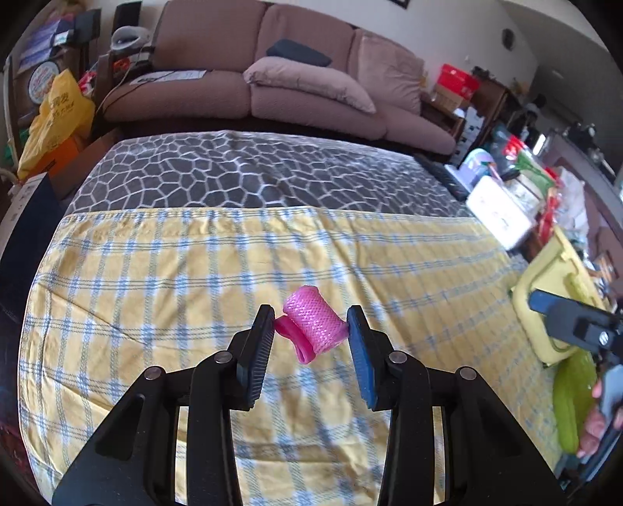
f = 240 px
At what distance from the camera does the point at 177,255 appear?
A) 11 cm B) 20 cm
B)
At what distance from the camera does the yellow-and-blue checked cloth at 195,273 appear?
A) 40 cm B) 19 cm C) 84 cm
B)
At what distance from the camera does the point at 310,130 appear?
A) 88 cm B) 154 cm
A)
